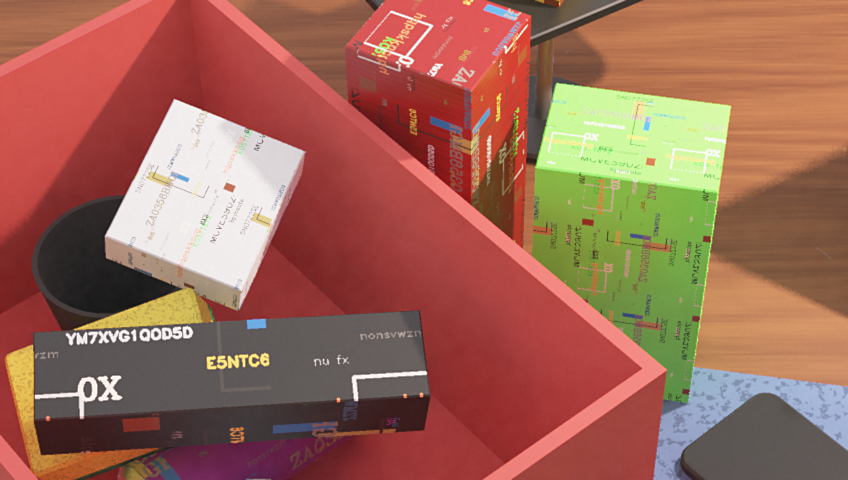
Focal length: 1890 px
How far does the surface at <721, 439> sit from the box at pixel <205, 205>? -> It comes to 0.310 metres.
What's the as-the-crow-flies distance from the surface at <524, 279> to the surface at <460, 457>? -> Somewhere around 0.163 metres.
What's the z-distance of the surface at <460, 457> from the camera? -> Estimated at 1.036 metres.
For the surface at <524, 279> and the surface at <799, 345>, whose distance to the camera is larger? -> That's the surface at <799, 345>.
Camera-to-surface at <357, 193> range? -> I'd say 1.014 metres.
